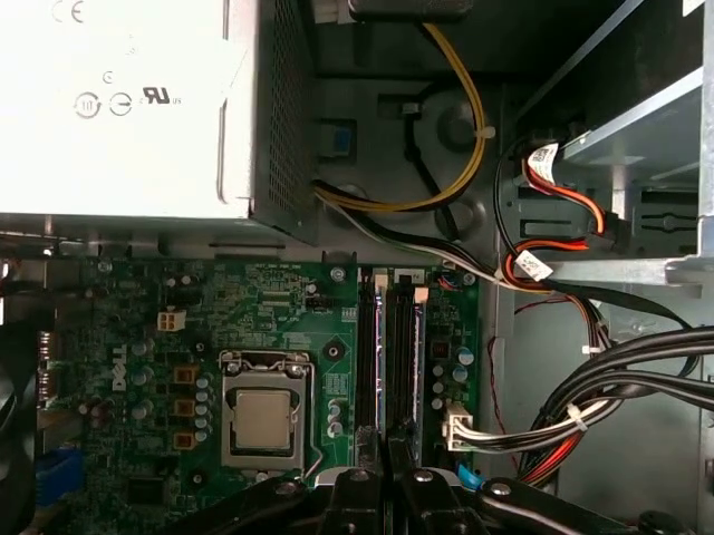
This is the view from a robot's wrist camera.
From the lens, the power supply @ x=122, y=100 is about 10.5 centimeters away.
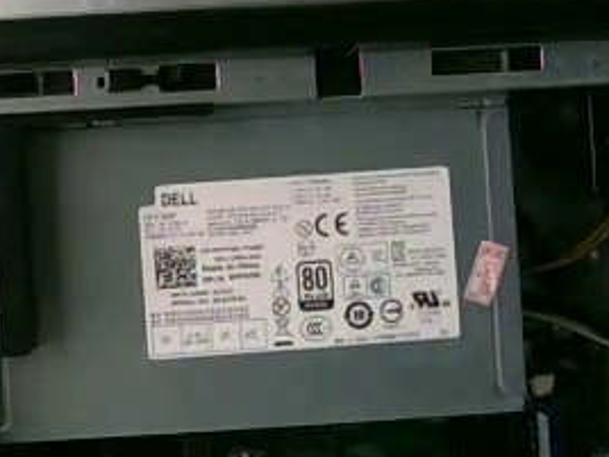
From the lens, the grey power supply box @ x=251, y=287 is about 22.4 centimeters away.
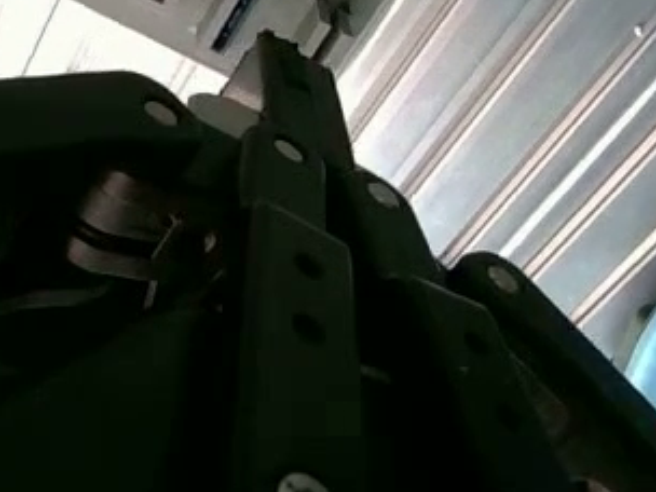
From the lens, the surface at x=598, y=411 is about 11.5 centimeters away.
